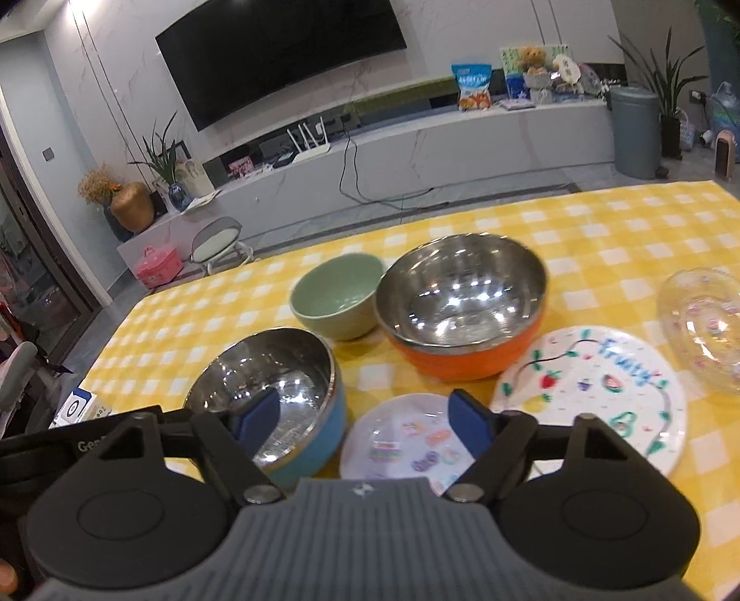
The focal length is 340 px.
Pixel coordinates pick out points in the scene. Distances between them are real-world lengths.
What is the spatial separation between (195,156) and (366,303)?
201.5 centimetres

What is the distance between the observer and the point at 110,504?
43mm

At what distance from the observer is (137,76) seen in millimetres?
1382

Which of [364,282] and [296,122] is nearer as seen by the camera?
[364,282]

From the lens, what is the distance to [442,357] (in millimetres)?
203

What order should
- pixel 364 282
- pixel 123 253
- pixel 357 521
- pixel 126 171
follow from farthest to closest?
pixel 123 253 → pixel 126 171 → pixel 364 282 → pixel 357 521

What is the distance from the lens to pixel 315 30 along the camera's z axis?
1185 millimetres

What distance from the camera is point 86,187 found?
5.469 ft

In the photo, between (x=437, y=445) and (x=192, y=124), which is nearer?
(x=437, y=445)

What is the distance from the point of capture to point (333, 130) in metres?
1.580

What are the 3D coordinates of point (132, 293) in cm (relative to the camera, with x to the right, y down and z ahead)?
(-158.5, -12.6, 198.5)

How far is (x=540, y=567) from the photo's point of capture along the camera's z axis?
0.036 meters

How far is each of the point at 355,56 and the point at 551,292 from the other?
1.524 metres

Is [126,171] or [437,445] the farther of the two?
[126,171]

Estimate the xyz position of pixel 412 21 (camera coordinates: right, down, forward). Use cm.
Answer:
(22.2, -134.7, 117.3)

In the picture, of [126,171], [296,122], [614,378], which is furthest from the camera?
[126,171]

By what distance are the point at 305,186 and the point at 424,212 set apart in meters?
0.610

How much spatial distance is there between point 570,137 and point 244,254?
1553 mm

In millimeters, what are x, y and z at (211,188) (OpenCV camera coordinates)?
(-894, -720, 1804)

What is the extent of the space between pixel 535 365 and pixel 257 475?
0.727 feet

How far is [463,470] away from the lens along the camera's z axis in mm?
195

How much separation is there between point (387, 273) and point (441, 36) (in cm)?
160.3

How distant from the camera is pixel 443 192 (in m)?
1.457
